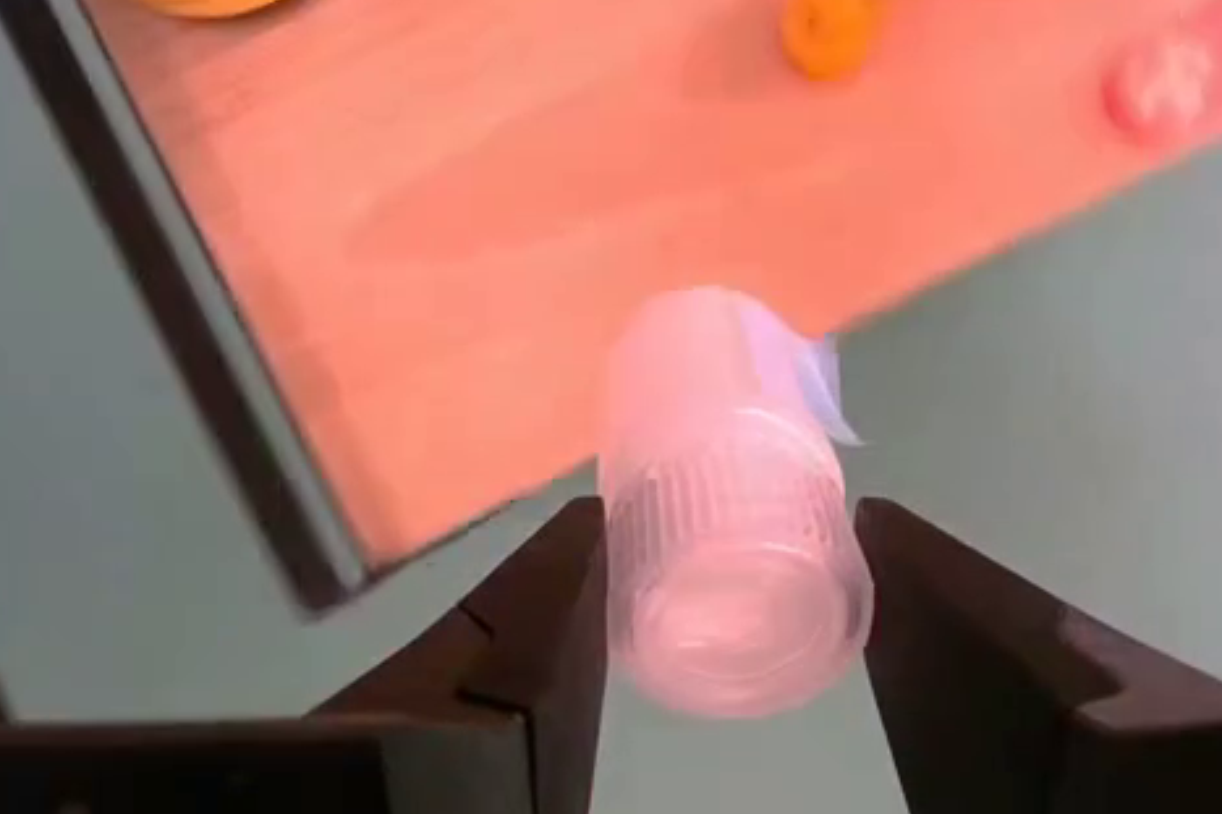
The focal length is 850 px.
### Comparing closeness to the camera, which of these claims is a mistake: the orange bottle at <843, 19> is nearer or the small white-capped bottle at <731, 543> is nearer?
The orange bottle is nearer.

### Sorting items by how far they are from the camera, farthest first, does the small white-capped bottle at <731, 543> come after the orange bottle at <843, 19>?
Yes.

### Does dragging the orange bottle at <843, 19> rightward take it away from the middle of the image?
Yes.

